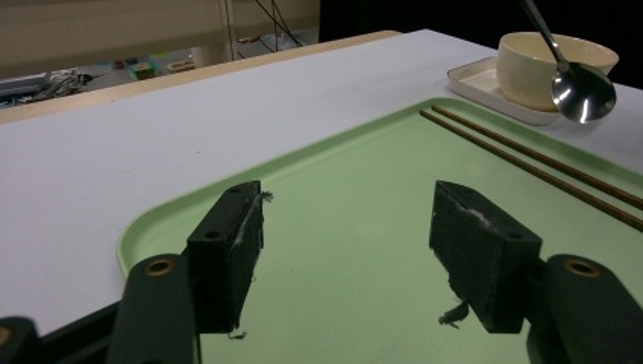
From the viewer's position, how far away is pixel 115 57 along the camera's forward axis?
132.1cm

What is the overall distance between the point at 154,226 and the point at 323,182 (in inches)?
5.19

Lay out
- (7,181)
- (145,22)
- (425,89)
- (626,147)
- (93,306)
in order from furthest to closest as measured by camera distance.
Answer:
(145,22) > (425,89) > (626,147) > (7,181) > (93,306)

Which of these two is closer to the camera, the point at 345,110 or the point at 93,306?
the point at 93,306

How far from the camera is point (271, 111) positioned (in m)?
0.376

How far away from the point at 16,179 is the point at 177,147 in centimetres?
12.7

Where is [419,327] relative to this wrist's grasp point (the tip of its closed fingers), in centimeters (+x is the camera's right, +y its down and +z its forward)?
(4.5, 7.3, 7.0)

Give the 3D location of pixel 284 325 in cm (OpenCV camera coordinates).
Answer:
(-2.1, 7.9, 18.1)

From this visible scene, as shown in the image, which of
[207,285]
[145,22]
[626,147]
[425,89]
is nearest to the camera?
[207,285]

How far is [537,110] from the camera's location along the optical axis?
1.245ft

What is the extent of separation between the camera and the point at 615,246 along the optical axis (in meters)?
0.235

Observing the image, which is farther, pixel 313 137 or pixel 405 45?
pixel 405 45

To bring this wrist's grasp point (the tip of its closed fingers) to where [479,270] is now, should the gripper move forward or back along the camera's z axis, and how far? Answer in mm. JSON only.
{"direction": "back", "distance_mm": 35}

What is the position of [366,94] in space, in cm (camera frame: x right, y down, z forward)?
(5.7, -11.1, 42.0)

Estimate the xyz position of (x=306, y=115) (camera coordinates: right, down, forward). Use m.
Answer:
(-0.016, -0.074, 0.371)

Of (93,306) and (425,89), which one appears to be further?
(425,89)

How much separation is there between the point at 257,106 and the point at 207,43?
134.2 cm

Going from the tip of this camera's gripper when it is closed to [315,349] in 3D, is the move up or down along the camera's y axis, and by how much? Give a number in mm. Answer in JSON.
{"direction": "down", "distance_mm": 80}

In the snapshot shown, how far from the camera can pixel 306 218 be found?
0.798 ft

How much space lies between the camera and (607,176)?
29.7 cm

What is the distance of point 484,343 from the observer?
177 millimetres

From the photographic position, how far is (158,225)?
0.231m

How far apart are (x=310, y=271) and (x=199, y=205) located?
4.00 inches

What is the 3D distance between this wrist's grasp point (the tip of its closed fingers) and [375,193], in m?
0.160

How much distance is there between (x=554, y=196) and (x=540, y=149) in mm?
73

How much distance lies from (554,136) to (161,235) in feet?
1.313

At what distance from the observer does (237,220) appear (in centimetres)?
7.8
